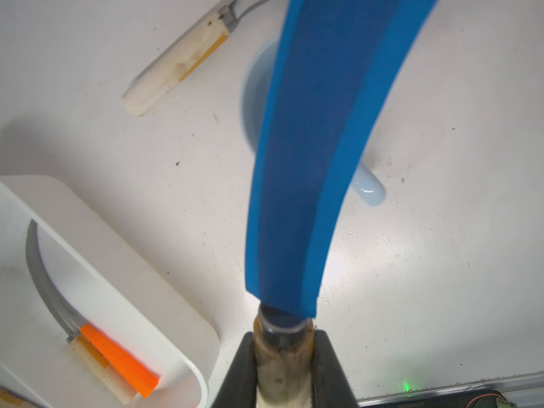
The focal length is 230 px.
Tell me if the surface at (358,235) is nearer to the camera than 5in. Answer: nope
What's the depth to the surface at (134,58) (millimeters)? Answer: 230mm
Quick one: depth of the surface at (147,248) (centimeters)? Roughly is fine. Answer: 29cm
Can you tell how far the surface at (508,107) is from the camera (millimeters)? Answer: 200mm
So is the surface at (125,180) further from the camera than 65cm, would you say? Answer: nope
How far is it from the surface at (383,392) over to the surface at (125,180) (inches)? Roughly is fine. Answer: 16in
